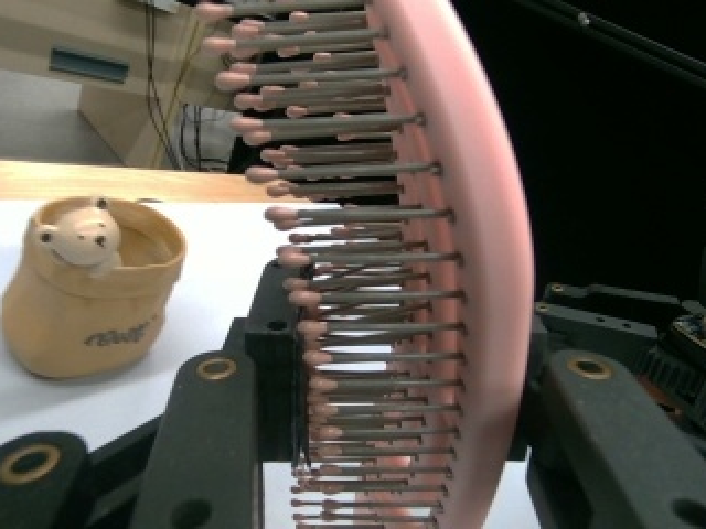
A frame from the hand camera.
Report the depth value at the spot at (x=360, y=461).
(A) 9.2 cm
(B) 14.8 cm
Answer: A
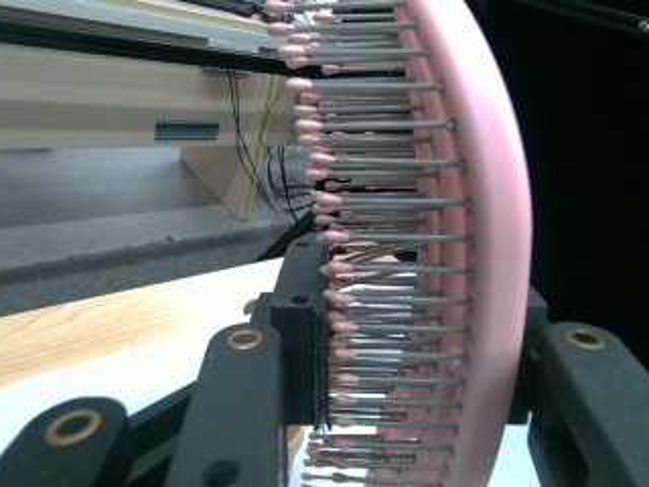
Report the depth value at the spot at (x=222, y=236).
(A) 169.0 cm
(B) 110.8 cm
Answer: A
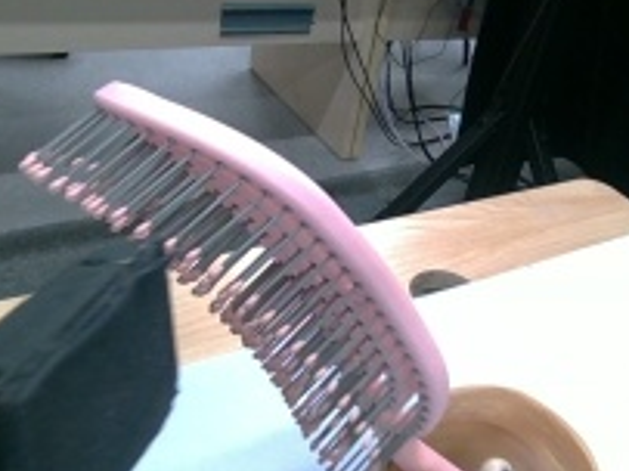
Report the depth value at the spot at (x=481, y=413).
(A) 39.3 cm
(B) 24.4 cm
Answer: B
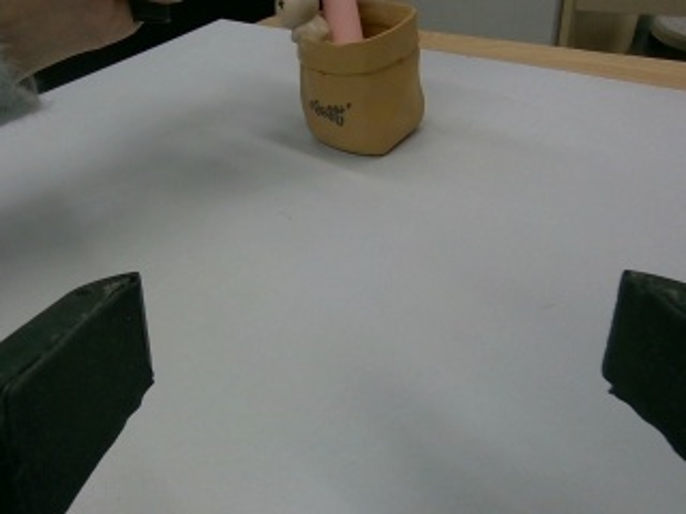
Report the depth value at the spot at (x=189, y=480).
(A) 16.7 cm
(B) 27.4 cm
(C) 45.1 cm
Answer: A
